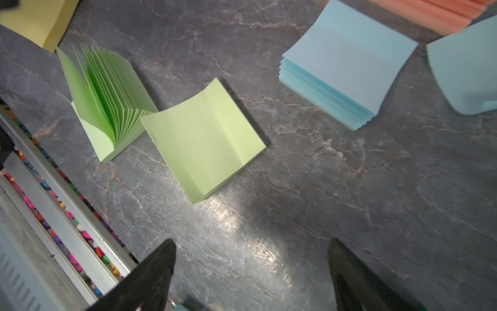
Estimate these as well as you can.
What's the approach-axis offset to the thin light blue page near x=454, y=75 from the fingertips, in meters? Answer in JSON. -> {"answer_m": 0.085}
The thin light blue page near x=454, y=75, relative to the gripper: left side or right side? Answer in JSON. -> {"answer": "right"}
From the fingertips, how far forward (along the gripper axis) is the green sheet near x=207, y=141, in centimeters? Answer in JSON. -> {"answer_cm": 7.6}
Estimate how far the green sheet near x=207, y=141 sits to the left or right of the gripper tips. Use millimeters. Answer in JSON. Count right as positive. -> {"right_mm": -38}
